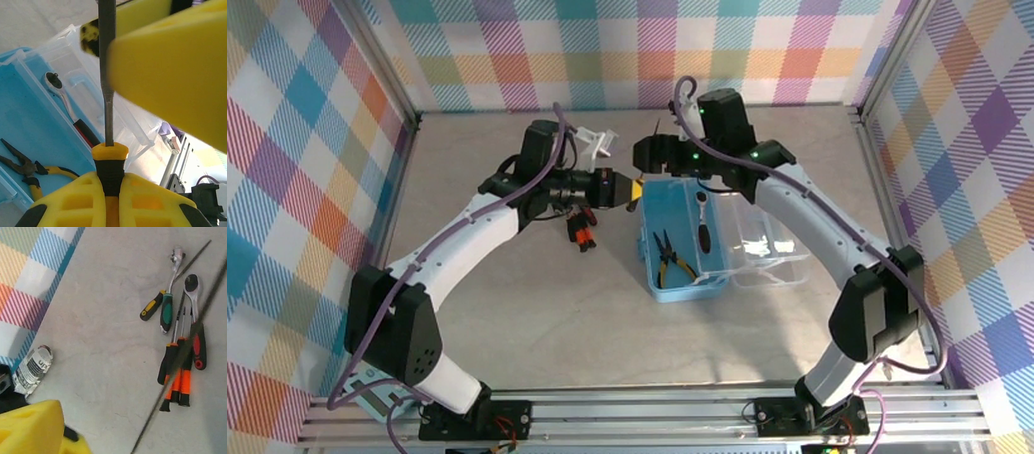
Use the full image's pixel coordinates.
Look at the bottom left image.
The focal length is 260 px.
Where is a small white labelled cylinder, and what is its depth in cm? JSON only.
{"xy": [33, 367], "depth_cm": 55.1}
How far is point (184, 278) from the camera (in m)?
0.429
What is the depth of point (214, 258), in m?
0.406
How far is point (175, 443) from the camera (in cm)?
34.8
